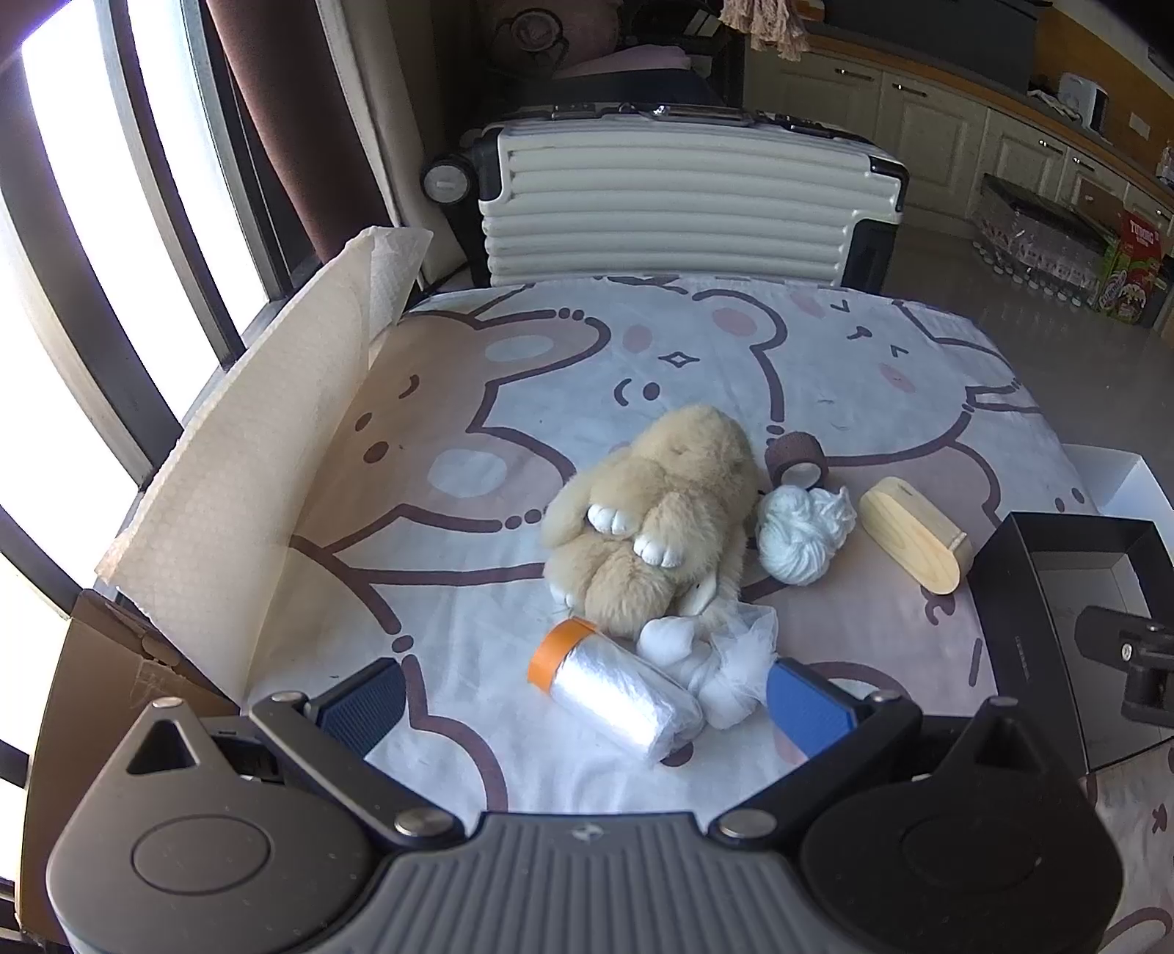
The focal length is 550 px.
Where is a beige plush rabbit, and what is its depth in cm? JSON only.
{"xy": [646, 534], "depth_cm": 29.8}
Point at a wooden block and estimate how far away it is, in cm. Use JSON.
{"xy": [899, 518], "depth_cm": 32.6}
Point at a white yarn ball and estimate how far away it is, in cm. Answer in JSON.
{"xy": [805, 528], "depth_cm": 32.0}
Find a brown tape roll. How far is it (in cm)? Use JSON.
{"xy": [797, 459], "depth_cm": 35.3}
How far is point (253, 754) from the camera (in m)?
0.08
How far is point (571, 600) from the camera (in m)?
0.32
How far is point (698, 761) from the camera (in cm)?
27.8
